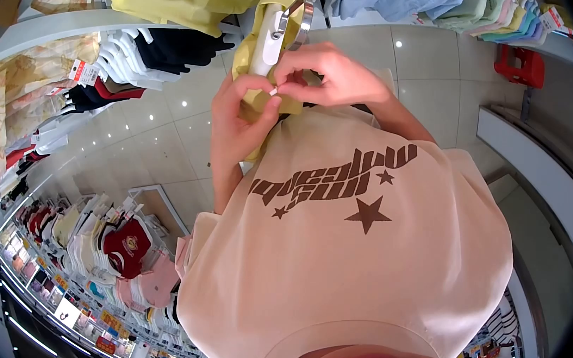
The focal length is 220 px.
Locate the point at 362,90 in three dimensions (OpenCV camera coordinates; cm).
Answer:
(9.5, -10.8, 23.9)

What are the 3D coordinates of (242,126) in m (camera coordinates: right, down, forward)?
(-0.056, -0.067, 0.264)

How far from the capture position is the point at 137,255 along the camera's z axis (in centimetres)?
145.4

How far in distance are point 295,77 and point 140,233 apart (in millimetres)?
1893

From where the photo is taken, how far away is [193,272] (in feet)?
0.843

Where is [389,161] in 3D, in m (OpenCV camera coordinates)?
(0.133, -0.021, 0.255)

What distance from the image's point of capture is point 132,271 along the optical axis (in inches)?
53.62

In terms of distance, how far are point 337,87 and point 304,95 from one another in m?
0.042

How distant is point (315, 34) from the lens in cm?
123.2

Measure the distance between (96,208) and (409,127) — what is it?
2.391 metres

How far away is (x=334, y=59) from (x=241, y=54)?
117mm

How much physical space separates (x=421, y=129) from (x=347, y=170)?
7.67 inches

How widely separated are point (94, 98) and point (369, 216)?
129.8 cm

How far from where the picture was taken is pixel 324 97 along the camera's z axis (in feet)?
0.809

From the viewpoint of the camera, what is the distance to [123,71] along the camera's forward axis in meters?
0.597

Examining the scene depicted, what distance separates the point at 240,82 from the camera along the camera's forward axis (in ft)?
0.768

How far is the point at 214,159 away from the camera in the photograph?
303mm

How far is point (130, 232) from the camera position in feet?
4.735
